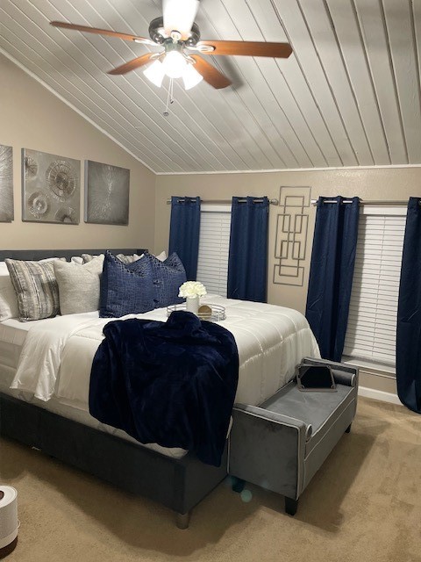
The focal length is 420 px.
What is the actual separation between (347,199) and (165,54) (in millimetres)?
2296

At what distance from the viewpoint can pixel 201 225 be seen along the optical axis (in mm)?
5039

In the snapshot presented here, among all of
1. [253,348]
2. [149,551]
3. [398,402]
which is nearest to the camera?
[149,551]

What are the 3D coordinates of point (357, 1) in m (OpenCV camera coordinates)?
(0.80, -1.51, 2.28)

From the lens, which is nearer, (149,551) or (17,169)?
(149,551)

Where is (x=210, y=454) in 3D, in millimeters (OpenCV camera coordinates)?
(-2, 885, 2148)

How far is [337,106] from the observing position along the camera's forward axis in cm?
320

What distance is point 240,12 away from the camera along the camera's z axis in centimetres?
254

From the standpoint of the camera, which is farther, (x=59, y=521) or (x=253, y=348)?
(x=253, y=348)

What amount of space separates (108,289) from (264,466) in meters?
1.68

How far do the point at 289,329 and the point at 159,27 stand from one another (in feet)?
7.19

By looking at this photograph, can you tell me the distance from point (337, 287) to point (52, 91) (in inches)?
128

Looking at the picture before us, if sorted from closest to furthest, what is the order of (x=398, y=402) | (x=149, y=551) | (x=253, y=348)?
1. (x=149, y=551)
2. (x=253, y=348)
3. (x=398, y=402)

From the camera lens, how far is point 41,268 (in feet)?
10.5

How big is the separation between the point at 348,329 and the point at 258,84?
2.51 meters

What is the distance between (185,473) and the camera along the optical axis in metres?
2.14

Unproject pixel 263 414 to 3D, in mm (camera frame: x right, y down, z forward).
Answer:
(295, 743, 2336)

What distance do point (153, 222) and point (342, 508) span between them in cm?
377

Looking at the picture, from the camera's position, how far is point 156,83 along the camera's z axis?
8.45ft

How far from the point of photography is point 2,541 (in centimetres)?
196

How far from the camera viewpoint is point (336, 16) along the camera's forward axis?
240cm

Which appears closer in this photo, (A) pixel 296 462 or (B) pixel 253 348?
(A) pixel 296 462

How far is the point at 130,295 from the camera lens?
10.7ft
